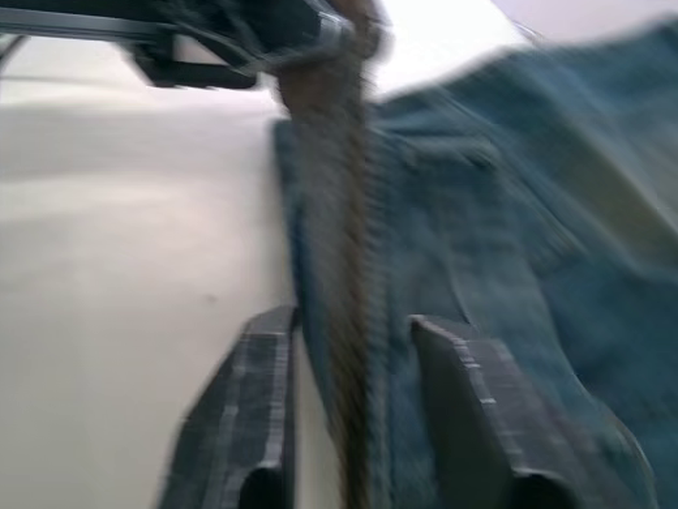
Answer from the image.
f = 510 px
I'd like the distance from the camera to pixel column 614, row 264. Close to 0.262 m.
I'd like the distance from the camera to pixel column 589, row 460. Close to 0.061 m.
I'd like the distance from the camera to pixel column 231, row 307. Close to 0.253 m.
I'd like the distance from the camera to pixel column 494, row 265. Close to 0.254 m.
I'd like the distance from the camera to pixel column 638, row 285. Close to 0.253 m.
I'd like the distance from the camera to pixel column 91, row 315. Close to 0.246 m.
